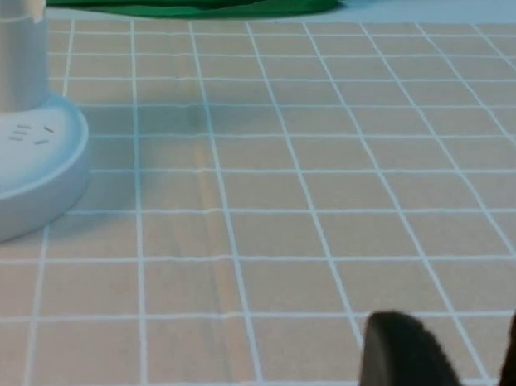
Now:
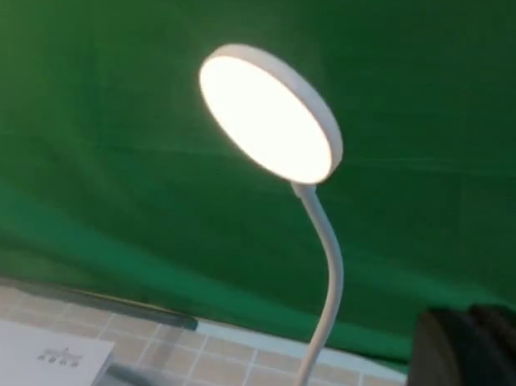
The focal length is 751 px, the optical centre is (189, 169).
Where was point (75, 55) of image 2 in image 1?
out of view
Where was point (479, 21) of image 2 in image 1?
out of view
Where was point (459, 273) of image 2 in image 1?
out of view
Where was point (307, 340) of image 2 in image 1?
out of view
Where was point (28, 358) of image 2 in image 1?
out of view
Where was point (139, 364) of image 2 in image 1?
out of view
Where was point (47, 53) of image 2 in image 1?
out of view
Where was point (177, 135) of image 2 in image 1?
out of view
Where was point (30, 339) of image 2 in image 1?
out of view
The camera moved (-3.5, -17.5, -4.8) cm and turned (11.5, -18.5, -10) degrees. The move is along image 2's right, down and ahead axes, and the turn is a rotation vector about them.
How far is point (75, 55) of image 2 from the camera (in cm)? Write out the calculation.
Match in image 1: out of view, so can't triangulate
Estimated depth ~ 66.9 cm
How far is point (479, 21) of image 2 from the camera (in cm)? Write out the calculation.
Match in image 1: out of view, so can't triangulate
Estimated depth ~ 56.6 cm
